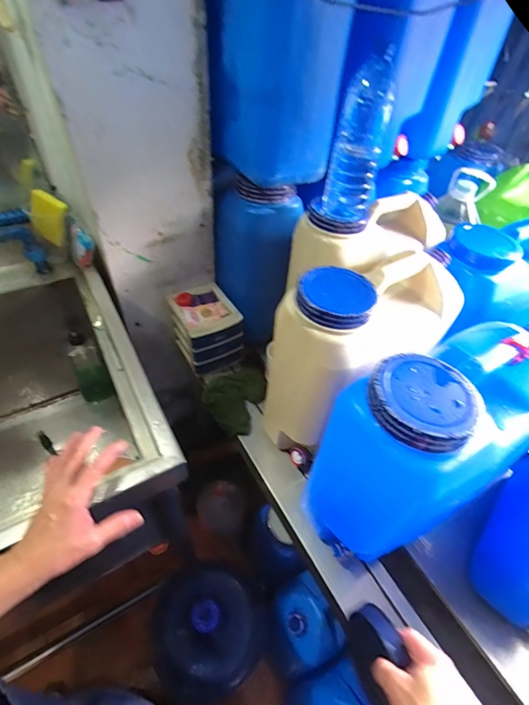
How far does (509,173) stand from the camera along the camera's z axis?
1.03 m

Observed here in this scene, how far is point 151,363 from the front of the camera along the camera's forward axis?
1.04 m

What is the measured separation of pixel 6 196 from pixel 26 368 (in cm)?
43.0

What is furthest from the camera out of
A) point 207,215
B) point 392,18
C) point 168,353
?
point 168,353

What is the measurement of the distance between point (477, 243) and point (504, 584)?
1.911ft

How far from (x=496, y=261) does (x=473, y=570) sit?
1.825 feet

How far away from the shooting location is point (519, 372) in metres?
0.47

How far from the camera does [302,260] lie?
0.73 metres

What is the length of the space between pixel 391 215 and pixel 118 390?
25.60 inches

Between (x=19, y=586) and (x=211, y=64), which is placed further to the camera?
(x=211, y=64)

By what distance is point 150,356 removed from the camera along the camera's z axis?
102.2cm

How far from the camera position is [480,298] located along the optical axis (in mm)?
658

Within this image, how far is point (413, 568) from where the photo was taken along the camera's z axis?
74.5cm

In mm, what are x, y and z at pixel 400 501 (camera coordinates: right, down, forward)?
(167, 184, 447)

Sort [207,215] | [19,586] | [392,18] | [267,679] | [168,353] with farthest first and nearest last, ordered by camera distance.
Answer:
[267,679] > [168,353] > [207,215] > [392,18] > [19,586]

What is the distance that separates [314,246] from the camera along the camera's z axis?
0.71m

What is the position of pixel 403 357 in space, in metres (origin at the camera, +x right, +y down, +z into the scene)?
(0.168, 0.006, 0.436)

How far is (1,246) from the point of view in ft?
2.54

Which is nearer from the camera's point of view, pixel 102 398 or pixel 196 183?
pixel 196 183

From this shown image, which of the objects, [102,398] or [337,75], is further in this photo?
[102,398]

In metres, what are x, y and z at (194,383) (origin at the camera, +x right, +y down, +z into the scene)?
(-0.227, 0.100, 1.171)

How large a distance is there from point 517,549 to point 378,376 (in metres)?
0.41

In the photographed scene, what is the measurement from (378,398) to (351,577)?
47.2 cm
